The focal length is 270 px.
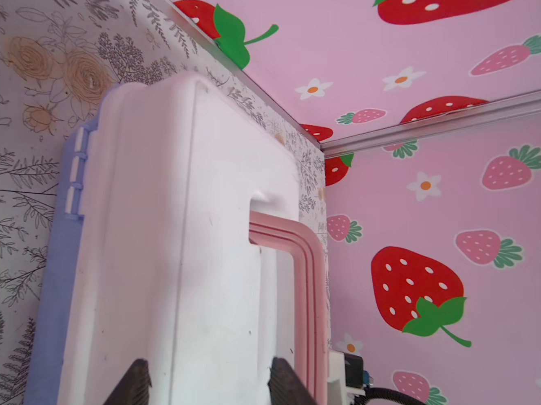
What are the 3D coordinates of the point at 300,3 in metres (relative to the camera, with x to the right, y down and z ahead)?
(0.031, -0.228, 0.364)

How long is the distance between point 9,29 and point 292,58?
37.5 cm

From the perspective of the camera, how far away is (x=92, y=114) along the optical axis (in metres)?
0.20

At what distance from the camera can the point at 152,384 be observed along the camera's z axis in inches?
3.69

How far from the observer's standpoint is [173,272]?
0.347 ft

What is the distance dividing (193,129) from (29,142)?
0.13m

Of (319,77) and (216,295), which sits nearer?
(216,295)

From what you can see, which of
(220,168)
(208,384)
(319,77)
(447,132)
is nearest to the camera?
(208,384)

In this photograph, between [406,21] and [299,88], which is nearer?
[406,21]

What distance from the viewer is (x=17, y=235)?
14.7cm

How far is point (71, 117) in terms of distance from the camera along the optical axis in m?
0.19

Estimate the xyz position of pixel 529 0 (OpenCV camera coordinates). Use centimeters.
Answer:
(30.4, -22.9, 42.6)

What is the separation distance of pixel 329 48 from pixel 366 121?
0.29m

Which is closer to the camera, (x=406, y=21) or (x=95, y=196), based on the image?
(x=95, y=196)

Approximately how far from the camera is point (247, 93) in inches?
17.04

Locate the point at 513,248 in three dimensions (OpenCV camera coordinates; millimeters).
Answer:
(450, 85, 636)

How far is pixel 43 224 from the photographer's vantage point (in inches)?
6.38

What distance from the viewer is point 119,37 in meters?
0.23

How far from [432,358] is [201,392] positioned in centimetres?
69.5

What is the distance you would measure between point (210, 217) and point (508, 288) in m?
0.70

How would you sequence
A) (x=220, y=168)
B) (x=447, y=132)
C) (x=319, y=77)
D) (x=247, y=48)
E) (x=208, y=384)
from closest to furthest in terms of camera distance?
(x=208, y=384) → (x=220, y=168) → (x=247, y=48) → (x=319, y=77) → (x=447, y=132)

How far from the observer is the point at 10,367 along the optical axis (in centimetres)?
13.7

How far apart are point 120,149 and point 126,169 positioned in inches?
0.52
